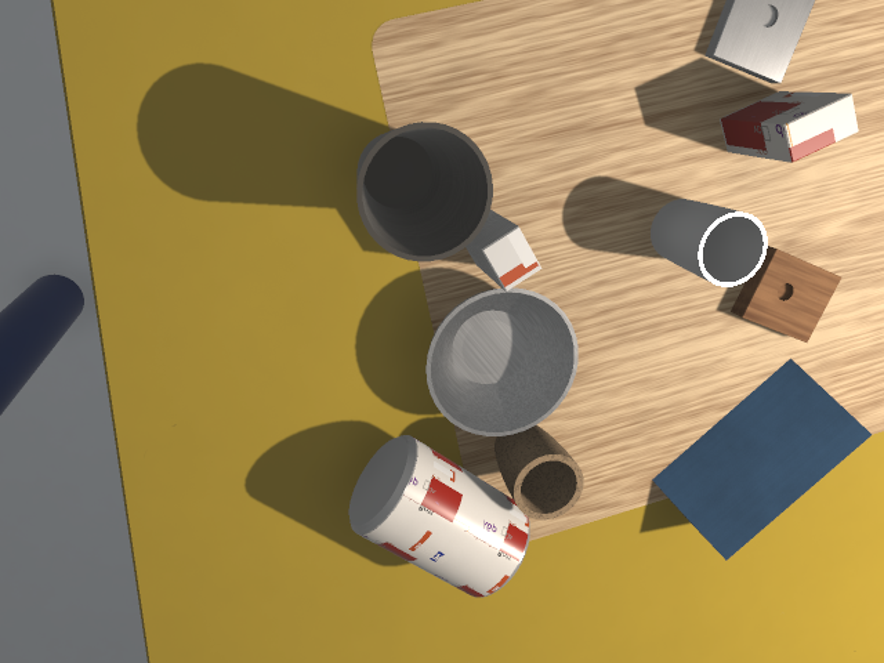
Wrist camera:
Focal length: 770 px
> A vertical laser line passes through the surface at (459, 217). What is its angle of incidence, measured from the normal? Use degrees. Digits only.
83
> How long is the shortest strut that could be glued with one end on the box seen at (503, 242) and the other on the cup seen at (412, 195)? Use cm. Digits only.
2.0
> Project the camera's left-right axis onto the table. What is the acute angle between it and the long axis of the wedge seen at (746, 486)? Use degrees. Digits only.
41
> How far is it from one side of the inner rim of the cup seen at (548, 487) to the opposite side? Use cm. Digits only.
4.0
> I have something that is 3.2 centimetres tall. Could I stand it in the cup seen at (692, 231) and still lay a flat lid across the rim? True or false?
True
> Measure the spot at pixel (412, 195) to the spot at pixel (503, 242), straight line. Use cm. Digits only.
8.2
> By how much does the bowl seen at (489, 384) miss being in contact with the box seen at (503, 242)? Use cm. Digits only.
0.8
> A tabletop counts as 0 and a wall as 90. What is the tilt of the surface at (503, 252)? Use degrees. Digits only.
0
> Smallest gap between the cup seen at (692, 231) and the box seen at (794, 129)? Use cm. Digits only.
3.8
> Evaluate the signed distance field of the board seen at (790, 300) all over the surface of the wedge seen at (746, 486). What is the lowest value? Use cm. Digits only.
1.8
